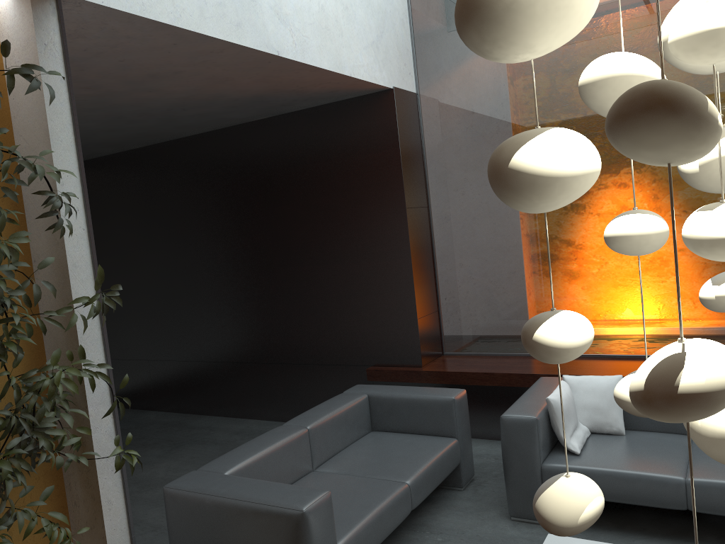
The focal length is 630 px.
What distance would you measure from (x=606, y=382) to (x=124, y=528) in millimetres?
2921

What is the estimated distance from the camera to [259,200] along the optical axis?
20.2 ft

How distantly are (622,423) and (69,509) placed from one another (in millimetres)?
3168

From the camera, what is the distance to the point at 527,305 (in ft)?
17.7

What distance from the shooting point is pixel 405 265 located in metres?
5.43

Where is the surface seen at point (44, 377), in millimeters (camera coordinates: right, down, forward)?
(-1254, 414, 2475)

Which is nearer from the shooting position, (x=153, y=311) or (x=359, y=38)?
(x=359, y=38)

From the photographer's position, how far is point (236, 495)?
3.00 m

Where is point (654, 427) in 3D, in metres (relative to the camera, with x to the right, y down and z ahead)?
(1.85, 0.98, 3.97)

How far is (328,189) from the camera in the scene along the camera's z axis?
18.8 feet

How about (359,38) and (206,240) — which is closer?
(359,38)

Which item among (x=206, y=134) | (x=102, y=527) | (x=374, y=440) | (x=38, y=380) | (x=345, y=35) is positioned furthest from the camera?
(x=206, y=134)

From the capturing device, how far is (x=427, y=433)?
437 cm

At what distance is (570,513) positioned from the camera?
69 cm

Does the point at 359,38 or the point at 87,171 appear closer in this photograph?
the point at 359,38

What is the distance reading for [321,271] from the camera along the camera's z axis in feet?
19.3

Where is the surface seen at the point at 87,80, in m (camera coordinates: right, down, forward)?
(-1.78, -1.24, 4.07)

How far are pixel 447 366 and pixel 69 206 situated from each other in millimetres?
3640

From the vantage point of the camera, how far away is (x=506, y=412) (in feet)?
12.5

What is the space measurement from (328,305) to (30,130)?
3.51 m

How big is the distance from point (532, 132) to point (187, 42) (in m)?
3.28

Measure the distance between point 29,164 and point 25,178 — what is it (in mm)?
465

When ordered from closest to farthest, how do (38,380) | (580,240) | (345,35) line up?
(38,380)
(345,35)
(580,240)
